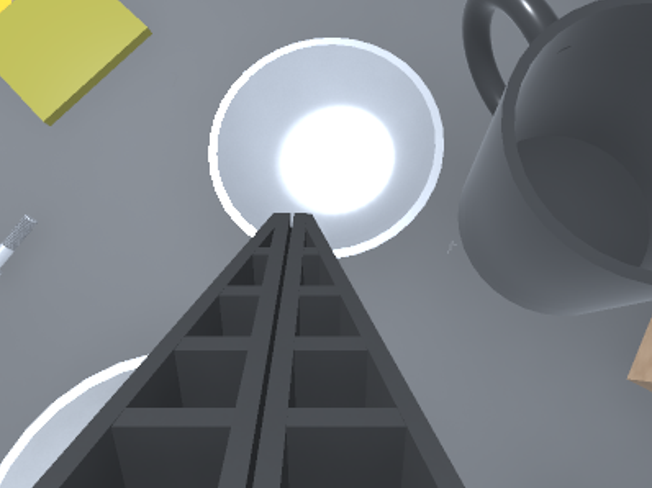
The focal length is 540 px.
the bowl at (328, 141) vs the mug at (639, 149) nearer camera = mug
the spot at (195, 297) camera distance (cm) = 21.6
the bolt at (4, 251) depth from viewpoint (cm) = 22.1
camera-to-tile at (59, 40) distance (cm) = 24.0
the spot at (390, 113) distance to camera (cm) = 21.1
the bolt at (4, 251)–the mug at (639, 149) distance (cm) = 24.4
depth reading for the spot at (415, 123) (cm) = 20.3
